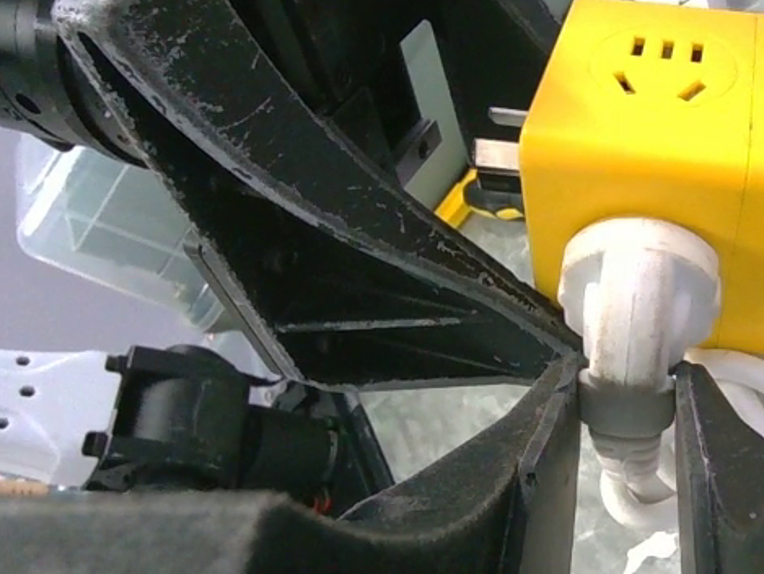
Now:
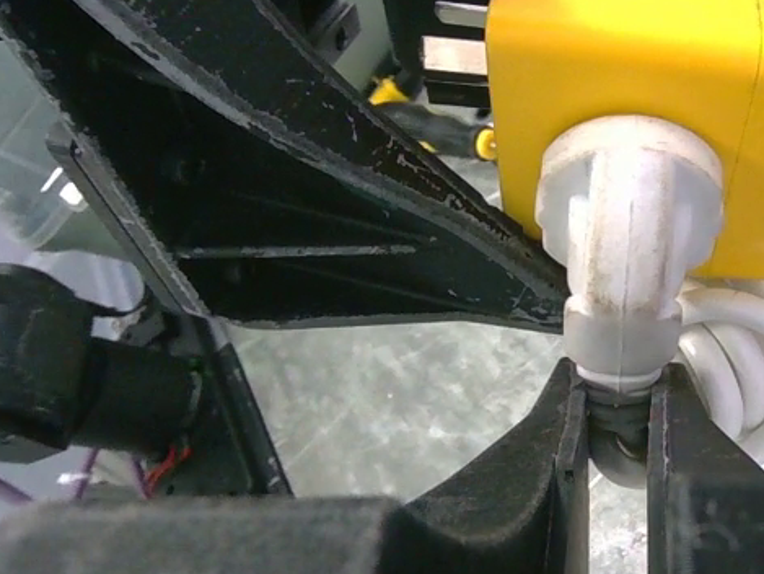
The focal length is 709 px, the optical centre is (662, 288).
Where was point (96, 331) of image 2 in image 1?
[253, 399]
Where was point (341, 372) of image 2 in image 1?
[454, 423]
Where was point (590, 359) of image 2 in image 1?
moved
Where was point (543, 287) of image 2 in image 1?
moved
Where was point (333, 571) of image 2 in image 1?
on the gripper
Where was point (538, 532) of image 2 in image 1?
on the gripper
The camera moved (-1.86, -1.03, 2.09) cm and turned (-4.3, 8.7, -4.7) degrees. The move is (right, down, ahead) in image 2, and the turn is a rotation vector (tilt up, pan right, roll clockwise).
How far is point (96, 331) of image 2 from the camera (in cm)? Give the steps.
Match in image 1: (253, 399)
Lens distortion: too large to triangulate
Depth ≈ 45.6 cm
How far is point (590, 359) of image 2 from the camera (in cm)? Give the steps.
Match in image 1: it moved, so can't triangulate
Depth ≈ 12.0 cm
